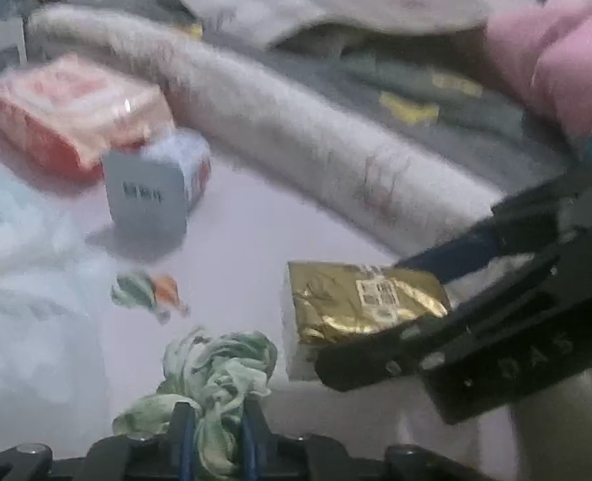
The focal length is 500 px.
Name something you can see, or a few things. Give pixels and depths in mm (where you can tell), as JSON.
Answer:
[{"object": "green-and-white fabric scrunchie", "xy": [220, 377], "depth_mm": 139}, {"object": "gold pack", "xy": [364, 300]}]

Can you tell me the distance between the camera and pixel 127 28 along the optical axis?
0.480 m

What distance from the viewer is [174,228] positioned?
338mm

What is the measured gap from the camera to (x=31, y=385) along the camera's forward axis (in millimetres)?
159

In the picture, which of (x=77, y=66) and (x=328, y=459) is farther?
(x=77, y=66)

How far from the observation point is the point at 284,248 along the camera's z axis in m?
0.344

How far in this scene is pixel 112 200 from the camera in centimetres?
34.1

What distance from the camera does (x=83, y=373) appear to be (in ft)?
0.614

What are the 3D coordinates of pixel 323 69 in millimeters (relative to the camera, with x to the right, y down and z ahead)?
(32, -178, 502)

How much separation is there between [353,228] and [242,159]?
0.119 meters

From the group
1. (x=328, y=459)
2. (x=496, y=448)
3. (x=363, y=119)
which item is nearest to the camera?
(x=328, y=459)

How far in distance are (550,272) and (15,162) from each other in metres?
0.444

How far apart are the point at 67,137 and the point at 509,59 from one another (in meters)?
0.531

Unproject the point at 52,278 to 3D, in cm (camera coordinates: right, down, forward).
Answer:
(-11.0, 1.6, 20.8)

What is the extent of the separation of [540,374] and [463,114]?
1.458 ft

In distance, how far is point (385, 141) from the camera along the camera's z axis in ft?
1.232

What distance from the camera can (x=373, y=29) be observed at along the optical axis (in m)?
0.605

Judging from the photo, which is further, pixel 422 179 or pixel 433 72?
pixel 433 72
